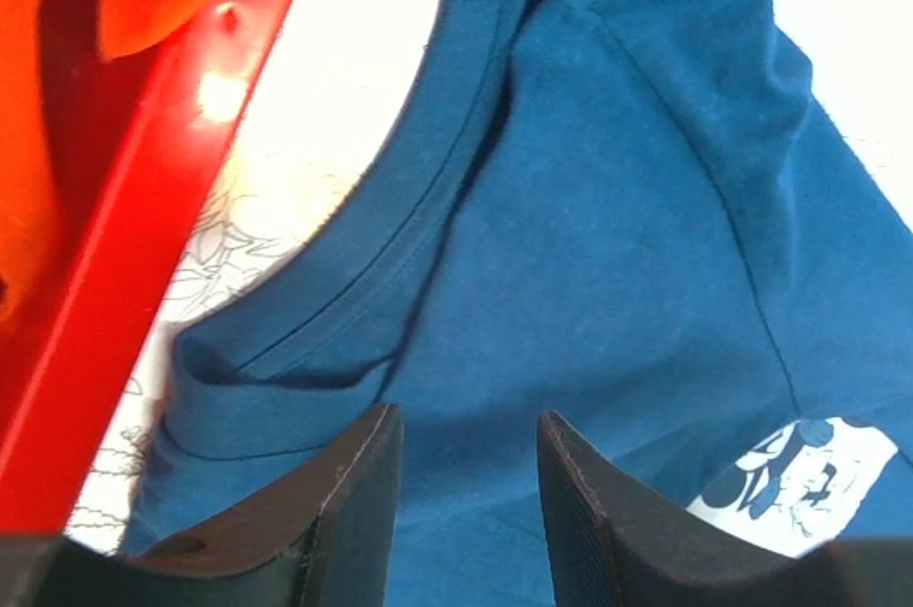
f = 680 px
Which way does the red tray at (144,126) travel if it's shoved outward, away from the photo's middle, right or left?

Left.

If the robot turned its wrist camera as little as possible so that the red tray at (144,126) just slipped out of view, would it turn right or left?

Right.

